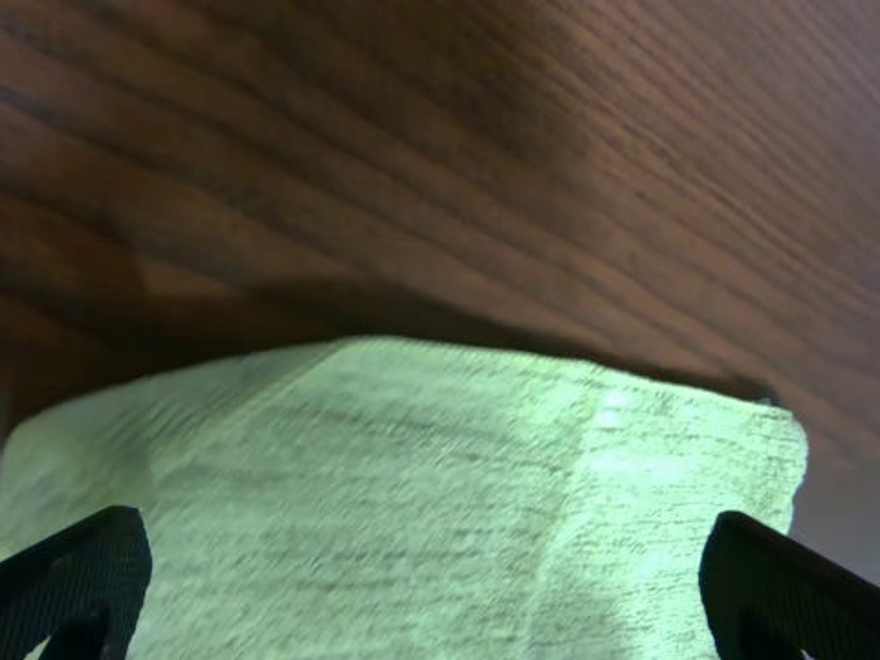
Operator: the depth at the cloth seen at (417, 501)? Tell me briefly.
Robot: The estimated depth of the cloth seen at (417, 501) from the camera is 6.3 inches.
Operator: Can you confirm the jaws are lined up with the cloth seen at (417, 501) to within 1 inch?
Robot: no
